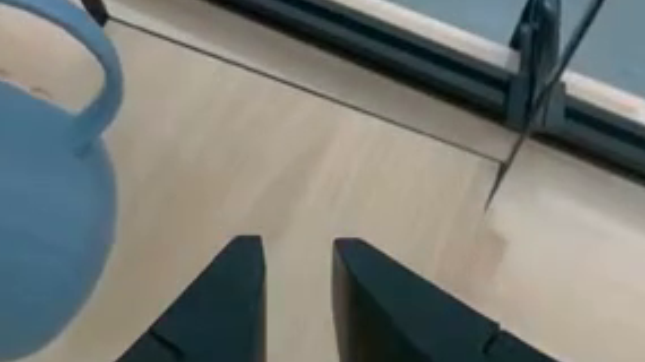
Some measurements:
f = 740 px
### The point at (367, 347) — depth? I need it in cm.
It's about 9.3 cm away.

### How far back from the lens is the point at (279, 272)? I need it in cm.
Maybe 30.8 cm.

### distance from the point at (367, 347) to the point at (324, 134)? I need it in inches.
Somewhere around 9.5 in.

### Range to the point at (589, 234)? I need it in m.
Looks like 0.356 m.

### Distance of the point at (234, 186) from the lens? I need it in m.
It's roughly 0.322 m from the lens.

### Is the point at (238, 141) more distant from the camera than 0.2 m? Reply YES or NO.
YES

